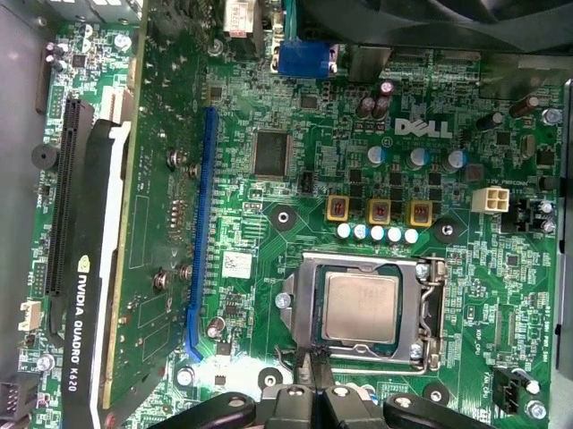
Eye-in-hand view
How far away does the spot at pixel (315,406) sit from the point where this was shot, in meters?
About 0.102 meters
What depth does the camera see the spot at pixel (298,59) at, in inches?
About 6.2 inches
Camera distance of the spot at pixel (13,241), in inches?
About 6.5 inches
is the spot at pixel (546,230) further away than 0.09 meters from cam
Yep
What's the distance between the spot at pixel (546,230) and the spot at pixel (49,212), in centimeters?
About 22.4 centimeters
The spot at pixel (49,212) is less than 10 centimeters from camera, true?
Nope
